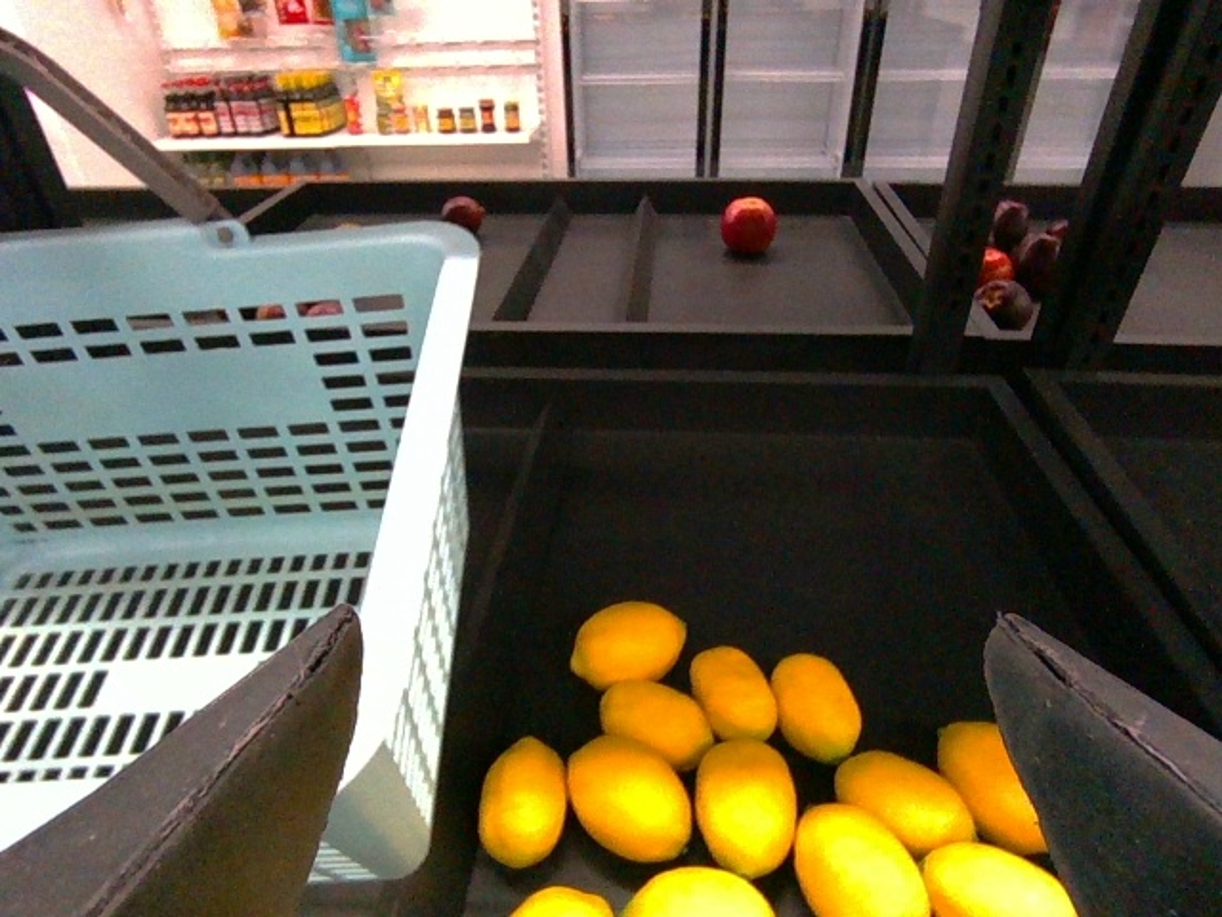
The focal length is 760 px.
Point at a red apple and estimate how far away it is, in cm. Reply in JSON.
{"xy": [749, 224], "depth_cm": 136.7}
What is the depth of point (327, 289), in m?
0.40
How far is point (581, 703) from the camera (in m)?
0.58
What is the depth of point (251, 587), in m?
0.51
